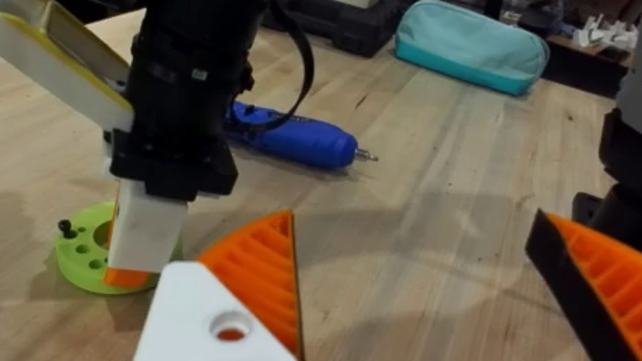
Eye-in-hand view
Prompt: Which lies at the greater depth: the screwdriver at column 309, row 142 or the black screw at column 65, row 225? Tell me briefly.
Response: I think the screwdriver.

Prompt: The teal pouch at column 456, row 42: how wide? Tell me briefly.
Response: Close to 4.4 in.

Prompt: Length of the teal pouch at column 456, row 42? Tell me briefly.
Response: Probably 9.2 in.

